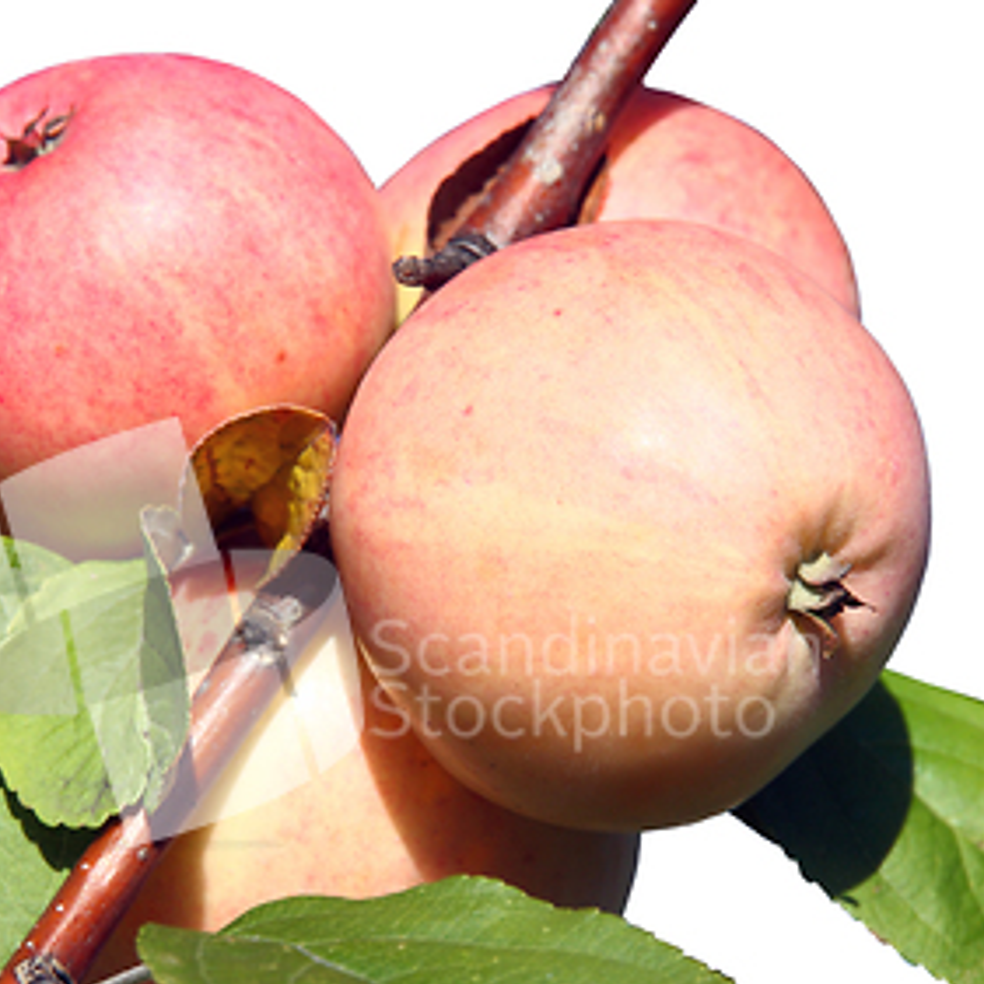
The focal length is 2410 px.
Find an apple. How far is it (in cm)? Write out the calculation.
Pixel: (628, 523)
Edge pixels: (502, 803), (747, 243)
Apparent size = √((747 − 502)² + (803 − 243)²) = 611 px
Actual size ≈ 6.5 cm
Depth = focal length × actual size / apparent size = 2410 × 6.5 / 611 = 25.6 cm
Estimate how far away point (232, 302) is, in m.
0.268
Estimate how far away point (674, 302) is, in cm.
25.7
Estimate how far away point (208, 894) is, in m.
0.282
